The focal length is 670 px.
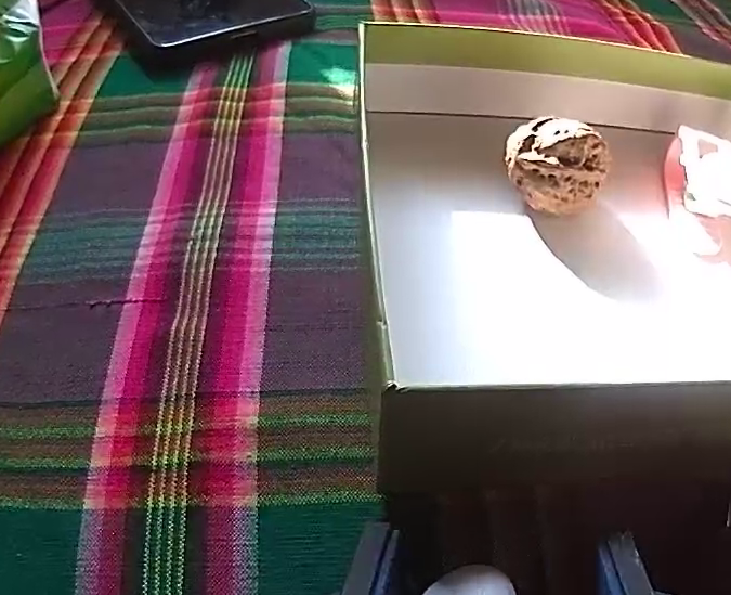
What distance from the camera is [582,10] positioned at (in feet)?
1.049

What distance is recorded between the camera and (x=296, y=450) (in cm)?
14.0

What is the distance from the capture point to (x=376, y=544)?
0.106 meters

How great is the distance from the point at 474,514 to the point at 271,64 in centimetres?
19.3

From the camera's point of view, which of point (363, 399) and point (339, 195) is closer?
point (363, 399)

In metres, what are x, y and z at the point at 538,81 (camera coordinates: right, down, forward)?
(0.058, -0.077, 0.221)

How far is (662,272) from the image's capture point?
181 millimetres

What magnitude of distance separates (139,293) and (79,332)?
0.019 metres

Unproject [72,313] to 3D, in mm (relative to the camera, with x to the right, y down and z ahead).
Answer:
(-79, 2, 166)

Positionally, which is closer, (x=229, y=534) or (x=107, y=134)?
(x=229, y=534)

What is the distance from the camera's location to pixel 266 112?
0.229 meters

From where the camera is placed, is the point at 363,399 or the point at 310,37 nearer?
the point at 363,399

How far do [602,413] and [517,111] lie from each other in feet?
0.480

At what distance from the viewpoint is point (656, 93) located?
221 mm

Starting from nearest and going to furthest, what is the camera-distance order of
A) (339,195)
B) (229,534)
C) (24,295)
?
(229,534) < (24,295) < (339,195)

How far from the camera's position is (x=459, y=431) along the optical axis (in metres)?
0.116

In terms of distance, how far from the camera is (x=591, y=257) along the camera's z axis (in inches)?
7.23

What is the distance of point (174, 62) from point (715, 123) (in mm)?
215

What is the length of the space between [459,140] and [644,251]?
72mm

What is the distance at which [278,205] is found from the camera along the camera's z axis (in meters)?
0.196

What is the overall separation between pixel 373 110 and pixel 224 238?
0.077 metres

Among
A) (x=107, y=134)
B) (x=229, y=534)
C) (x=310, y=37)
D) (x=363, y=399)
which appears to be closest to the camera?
(x=229, y=534)

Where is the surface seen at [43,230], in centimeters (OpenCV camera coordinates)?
(-9.9, -2.2, 18.8)
